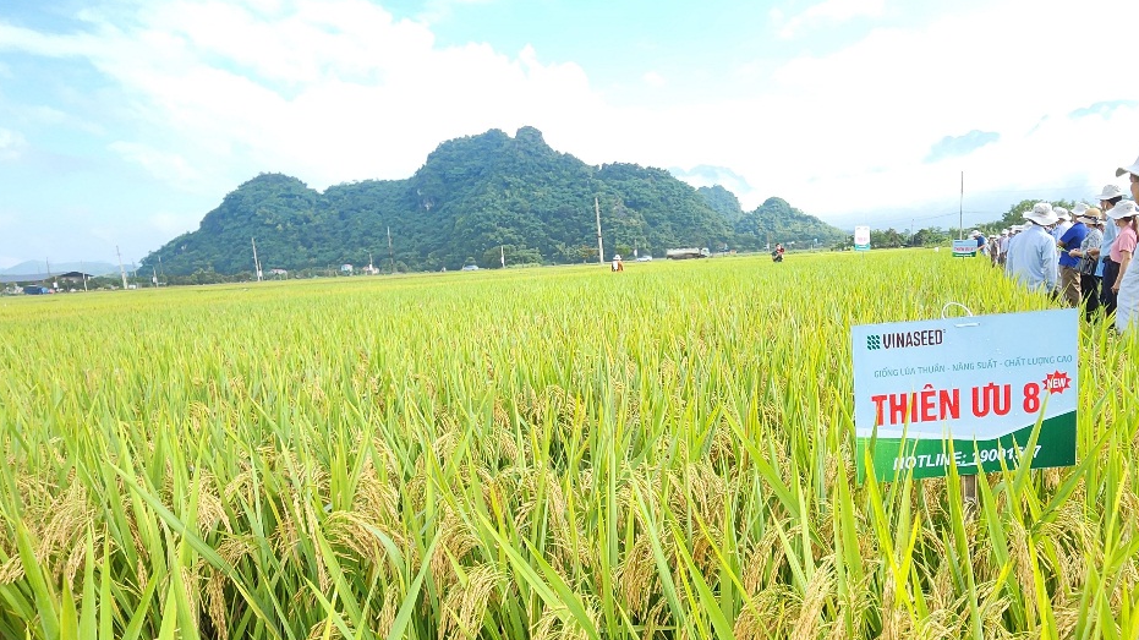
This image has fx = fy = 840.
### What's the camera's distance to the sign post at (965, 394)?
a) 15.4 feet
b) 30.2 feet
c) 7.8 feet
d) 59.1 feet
c

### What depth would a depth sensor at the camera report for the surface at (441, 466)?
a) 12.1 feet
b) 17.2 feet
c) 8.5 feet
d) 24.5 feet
c

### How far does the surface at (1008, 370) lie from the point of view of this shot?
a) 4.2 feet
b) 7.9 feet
b

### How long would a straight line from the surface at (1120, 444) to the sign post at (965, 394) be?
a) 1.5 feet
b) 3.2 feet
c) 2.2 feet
a

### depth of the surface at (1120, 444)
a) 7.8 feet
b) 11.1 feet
a

